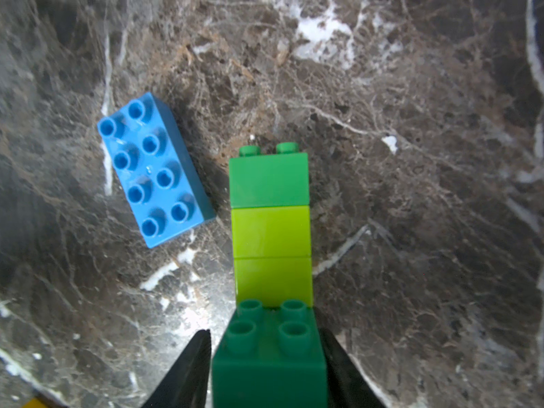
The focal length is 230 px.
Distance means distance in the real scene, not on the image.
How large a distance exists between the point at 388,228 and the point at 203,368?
10.3 cm

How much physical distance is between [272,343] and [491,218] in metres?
0.12

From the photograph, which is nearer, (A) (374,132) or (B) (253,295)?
(B) (253,295)

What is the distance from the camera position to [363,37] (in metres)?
0.12

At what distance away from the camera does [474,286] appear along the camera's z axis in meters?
0.12

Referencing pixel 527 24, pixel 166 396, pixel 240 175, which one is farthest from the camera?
pixel 527 24

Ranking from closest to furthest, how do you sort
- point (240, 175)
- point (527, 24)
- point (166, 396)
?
point (166, 396)
point (240, 175)
point (527, 24)

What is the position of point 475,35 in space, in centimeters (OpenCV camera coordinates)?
(9.6, -7.5, 11.7)

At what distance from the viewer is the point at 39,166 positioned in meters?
0.13

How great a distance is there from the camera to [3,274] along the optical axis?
13.4cm

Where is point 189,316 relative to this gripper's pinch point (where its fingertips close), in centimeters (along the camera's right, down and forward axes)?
(-4.3, 0.8, 3.4)

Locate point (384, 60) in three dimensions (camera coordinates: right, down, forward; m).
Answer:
(0.056, -0.067, 0.119)

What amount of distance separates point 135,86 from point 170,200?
7.0 centimetres

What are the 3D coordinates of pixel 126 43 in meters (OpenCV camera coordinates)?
(-0.083, -0.085, 0.127)

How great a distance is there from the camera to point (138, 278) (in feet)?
0.42

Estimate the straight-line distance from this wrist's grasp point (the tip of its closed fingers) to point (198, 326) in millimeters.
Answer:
51

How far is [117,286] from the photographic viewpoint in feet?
0.42

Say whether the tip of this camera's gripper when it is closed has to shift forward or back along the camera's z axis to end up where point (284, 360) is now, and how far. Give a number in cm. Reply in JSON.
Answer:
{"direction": "back", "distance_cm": 3.2}

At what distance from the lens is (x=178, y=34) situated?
0.12 m

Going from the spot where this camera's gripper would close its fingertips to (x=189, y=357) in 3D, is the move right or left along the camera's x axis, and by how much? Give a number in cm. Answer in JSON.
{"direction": "left", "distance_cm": 2.3}

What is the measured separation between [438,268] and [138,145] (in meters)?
0.16

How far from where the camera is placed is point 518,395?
0.12 meters

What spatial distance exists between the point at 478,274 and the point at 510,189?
1.60 inches

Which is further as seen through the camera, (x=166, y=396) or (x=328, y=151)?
(x=328, y=151)

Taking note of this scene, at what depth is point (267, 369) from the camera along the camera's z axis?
60 mm

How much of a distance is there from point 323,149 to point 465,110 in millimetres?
69
